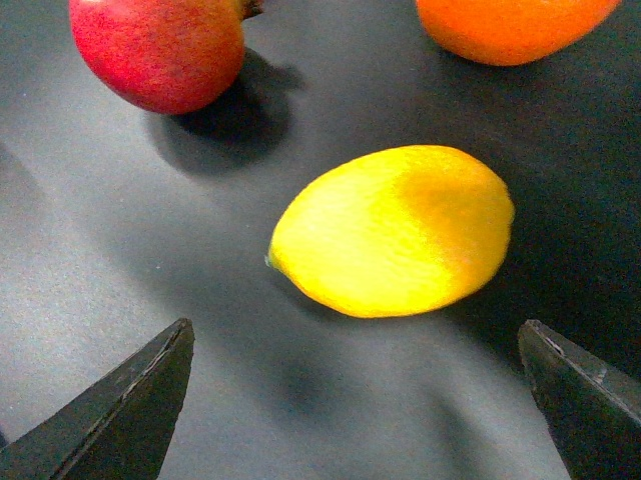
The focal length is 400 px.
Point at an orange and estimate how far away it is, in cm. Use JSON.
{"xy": [512, 26], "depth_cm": 15.6}
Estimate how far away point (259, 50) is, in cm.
21.8
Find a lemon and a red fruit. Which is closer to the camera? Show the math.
Lemon: pixel (391, 230), depth ≈ 12.0 cm
Red fruit: pixel (160, 49), depth ≈ 16.2 cm
Depths: 12.0 < 16.2
Closer: lemon
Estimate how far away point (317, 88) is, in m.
0.205
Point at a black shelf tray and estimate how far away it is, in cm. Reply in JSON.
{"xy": [149, 281], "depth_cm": 18.8}
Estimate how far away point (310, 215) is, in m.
0.127
